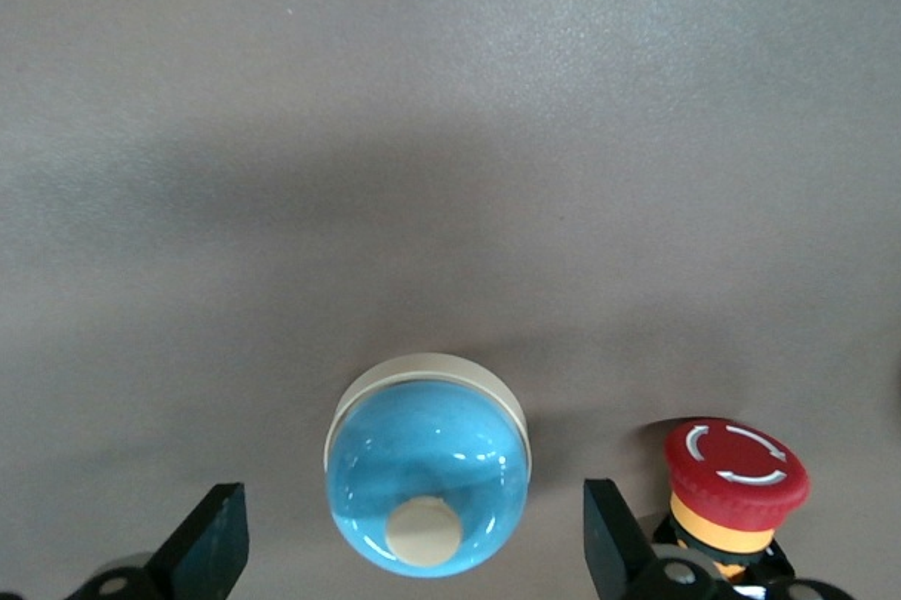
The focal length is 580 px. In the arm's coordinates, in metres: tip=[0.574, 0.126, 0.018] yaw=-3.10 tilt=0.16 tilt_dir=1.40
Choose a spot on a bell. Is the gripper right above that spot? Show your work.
Bell: at (427, 461)
Spot straight below the gripper: (414, 491)
Gap right in the picture ≈ 0.005 m
Gap up in the picture ≈ 0.017 m
Picture right, in the arm's axes = (cos(yaw), sin(yaw)) = (cos(-3.10), sin(-3.10)) = (-0.999, -0.042)
Picture up, in the arm's axes = (-sin(yaw), cos(yaw)) = (0.042, -0.999)
Move = gap right × picture right + gap up × picture up = 0.005 × (-0.999, -0.042) + 0.017 × (0.042, -0.999) = (-0.004, -0.017) m
Target = tip + move = (0.574, 0.126) + (-0.004, -0.017) = (0.570, 0.109) m
Length of the move = √((-0.004)² + (-0.017)²) = 0.017 m
Lined up (within 0.02 m)? 0.017 < 0.02, so yes
